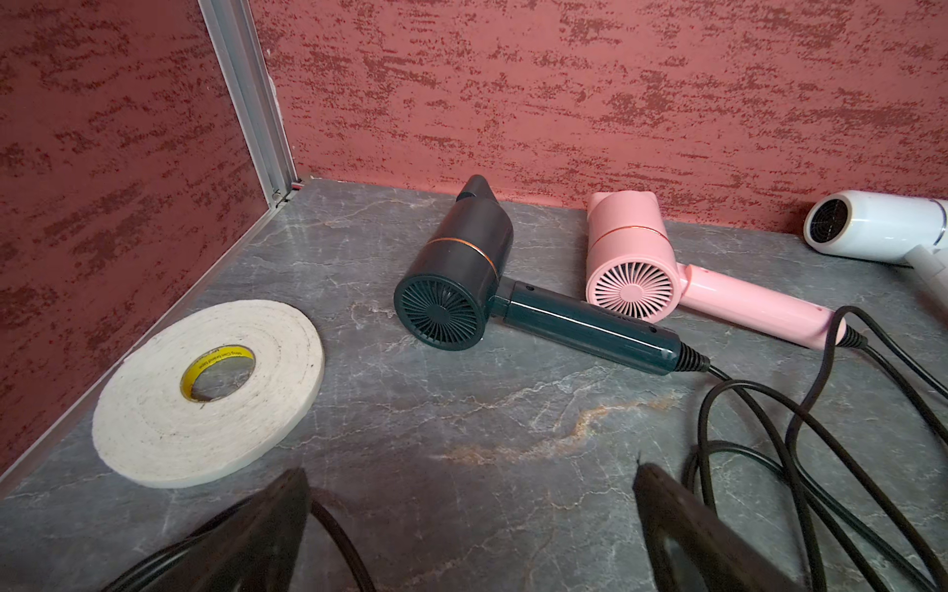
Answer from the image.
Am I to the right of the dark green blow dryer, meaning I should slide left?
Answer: Yes.
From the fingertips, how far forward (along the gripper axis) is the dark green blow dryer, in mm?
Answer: 129
